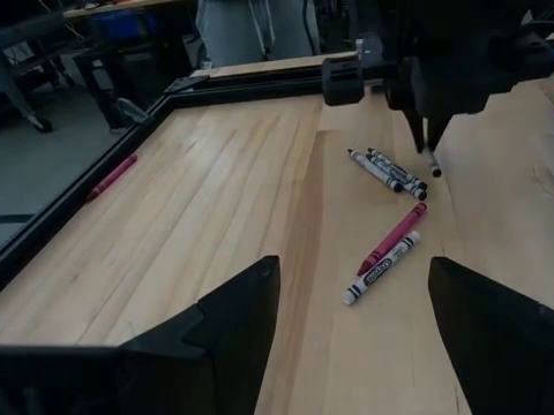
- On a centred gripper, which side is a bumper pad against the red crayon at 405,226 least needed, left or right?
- left
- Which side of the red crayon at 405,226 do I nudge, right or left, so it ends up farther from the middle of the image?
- left
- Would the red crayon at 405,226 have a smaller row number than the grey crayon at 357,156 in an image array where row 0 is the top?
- no
